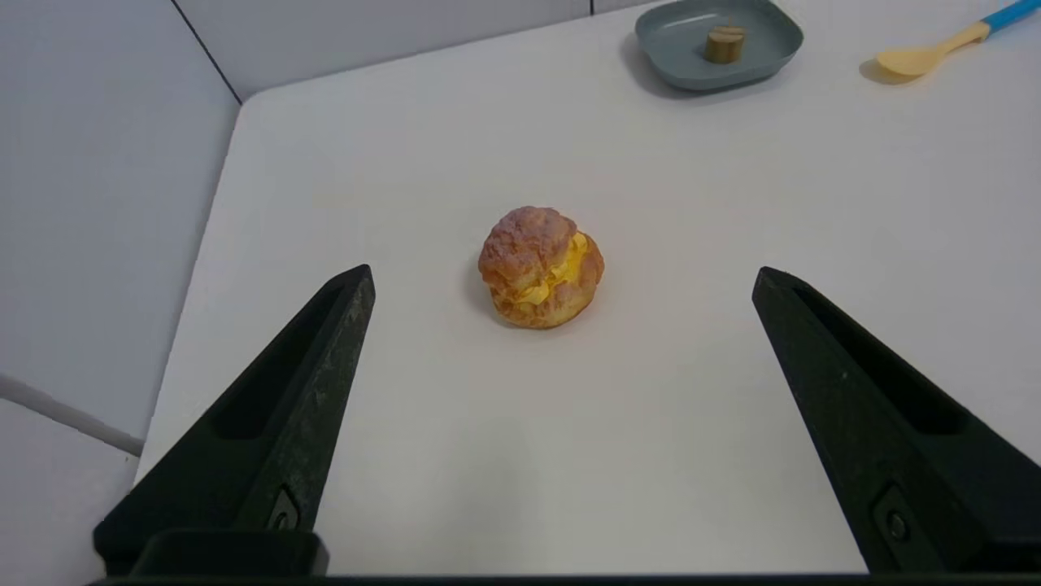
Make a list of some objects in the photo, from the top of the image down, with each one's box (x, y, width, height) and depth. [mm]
gray square plate: [635, 0, 169, 91]; 510 mm
brown cylindrical object: [704, 26, 42, 38]; 461 mm

